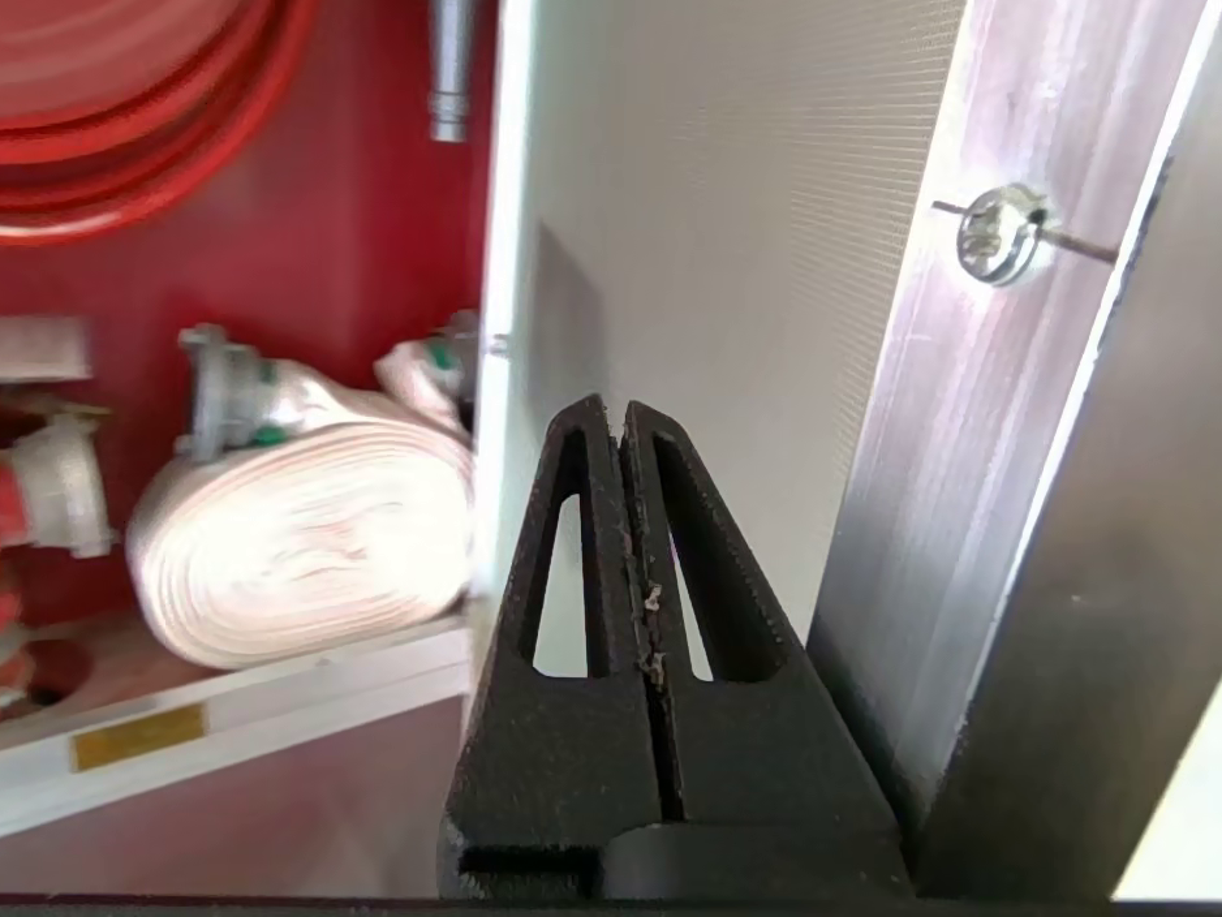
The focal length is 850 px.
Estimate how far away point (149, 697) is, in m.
0.649
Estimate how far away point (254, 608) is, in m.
0.678
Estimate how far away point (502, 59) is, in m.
0.585
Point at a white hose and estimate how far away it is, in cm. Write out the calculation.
Location: (300, 541)
Opposite edges: (127, 545), (471, 462)
Size in the image = sqrt((471 - 127)**2 + (545 - 462)**2) = 354 px
Physical size ~ 27.7 cm
Distance from the camera = focal length * physical size / size in the image = 850 * 27.7 / 354 = 66.5 cm
